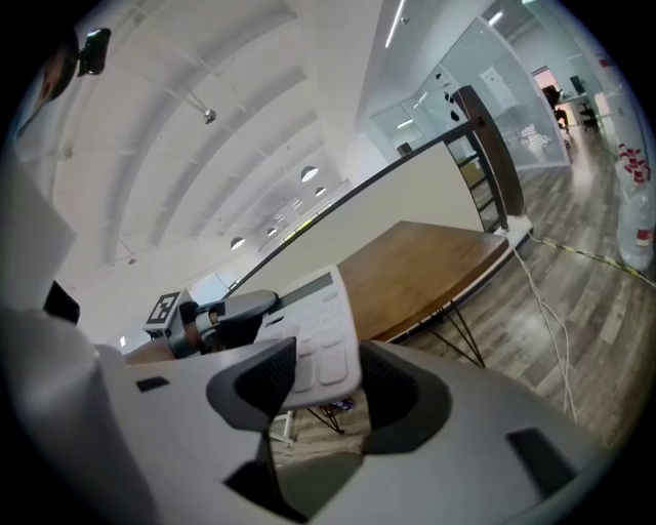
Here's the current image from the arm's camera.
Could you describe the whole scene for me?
A wide fisheye view shows a bright indoor space with a white ceiling, hanging lamps and glass-walled rooms. A gripper with black fingers is in the foreground, near a brown wooden tabletop with thin black legs. Grey wood-look flooring stretches off to the right, with a loose white cable lying across it.
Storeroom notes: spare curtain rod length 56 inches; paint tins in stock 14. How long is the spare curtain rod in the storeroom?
56 inches
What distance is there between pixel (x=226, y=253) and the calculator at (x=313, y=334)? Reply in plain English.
6.97 m or so.
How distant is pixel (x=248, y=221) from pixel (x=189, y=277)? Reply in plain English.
About 3.12 m apart.
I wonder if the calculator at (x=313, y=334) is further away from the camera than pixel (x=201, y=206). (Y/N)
N
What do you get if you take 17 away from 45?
28
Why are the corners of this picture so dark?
Fisheye lens vignetting
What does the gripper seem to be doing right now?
Holding up a calculator
